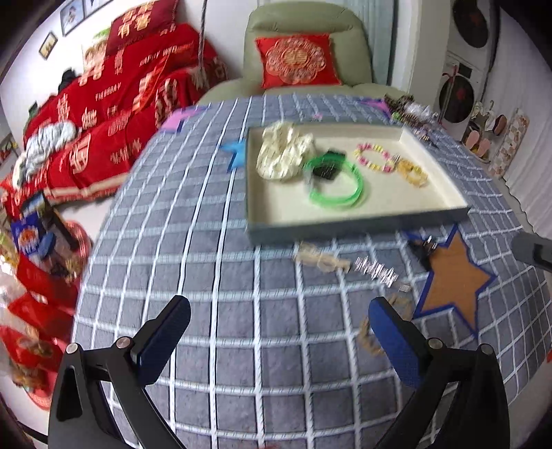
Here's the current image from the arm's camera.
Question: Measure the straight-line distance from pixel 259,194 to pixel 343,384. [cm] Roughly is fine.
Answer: roughly 22 cm

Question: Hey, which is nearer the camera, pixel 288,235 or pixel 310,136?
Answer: pixel 288,235

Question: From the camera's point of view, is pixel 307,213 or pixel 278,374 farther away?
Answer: pixel 307,213

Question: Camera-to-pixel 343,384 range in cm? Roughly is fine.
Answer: roughly 14 cm

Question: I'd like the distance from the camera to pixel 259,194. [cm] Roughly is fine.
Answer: roughly 25 cm

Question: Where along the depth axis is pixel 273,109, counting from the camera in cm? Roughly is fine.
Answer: roughly 43 cm

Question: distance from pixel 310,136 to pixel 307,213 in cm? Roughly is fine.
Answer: roughly 12 cm

